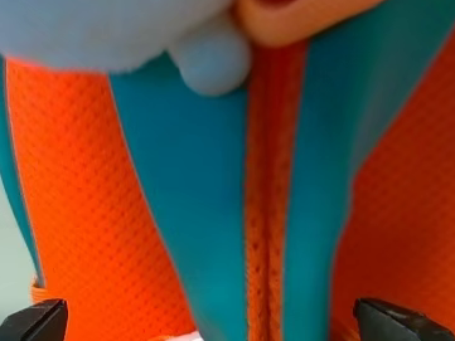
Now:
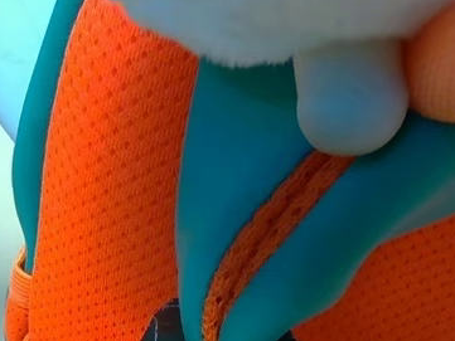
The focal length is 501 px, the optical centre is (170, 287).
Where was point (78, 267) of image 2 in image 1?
moved
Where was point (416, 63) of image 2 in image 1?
on the gripper
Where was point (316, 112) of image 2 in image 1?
moved
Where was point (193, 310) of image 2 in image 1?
moved
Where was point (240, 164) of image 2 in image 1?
moved
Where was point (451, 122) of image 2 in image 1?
on the gripper
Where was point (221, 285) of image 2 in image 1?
moved
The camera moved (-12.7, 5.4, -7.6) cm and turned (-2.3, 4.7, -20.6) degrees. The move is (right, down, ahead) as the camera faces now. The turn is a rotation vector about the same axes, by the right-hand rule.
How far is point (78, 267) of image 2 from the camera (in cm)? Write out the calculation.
In image 1: it moved, so can't triangulate
Depth ≈ 12.5 cm
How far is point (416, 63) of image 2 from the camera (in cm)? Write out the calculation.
In image 1: it moves with the camera, so can't triangulate
Depth ≈ 6.1 cm
